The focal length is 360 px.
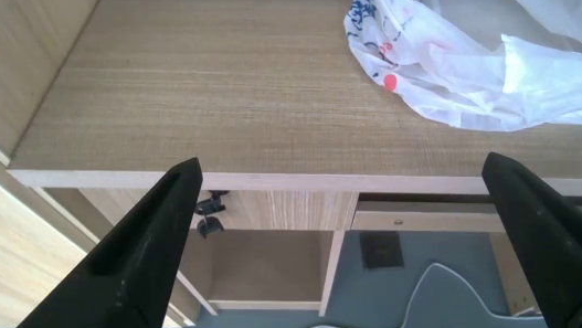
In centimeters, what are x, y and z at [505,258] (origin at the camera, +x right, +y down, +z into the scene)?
(60.6, 26.7, 96.3)

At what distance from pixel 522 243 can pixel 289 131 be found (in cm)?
24.8

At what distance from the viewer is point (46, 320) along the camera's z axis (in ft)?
0.23

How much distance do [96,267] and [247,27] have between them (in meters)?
0.38

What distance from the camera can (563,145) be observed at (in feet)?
1.06

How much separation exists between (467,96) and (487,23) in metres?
0.18

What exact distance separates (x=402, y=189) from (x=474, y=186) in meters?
0.06

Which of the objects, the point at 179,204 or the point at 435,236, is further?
the point at 435,236

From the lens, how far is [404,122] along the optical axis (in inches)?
13.33

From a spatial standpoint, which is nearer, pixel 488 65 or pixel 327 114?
pixel 488 65

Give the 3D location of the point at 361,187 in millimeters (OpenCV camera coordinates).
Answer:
(64, 21, 312)

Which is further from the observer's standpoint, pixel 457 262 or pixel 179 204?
pixel 457 262

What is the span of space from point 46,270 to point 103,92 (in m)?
0.29

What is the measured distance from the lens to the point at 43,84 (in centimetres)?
36.1

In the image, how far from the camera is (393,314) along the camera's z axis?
90.0 cm

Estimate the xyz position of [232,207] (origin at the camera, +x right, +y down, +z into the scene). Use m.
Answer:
(-0.060, 0.047, 0.385)

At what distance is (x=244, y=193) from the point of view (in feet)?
1.19

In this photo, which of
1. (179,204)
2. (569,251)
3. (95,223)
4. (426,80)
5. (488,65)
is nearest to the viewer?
(569,251)

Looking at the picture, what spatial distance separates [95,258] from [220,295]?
764mm

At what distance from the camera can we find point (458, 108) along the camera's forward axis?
1.055ft

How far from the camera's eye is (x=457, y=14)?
0.43 meters

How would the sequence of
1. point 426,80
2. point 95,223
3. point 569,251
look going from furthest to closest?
point 95,223
point 426,80
point 569,251

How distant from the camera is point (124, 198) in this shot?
1.237ft
